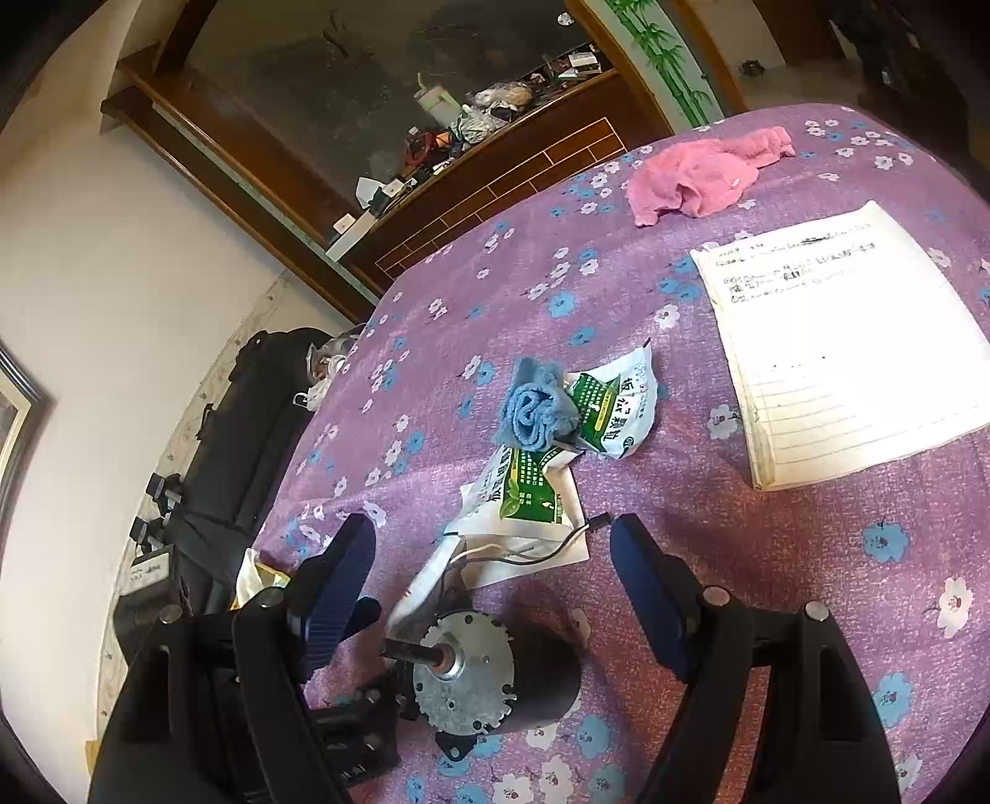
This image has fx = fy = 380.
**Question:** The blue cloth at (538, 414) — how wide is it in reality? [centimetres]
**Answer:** 3.7 centimetres

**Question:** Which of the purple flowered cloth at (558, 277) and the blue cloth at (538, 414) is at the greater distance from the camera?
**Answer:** the purple flowered cloth

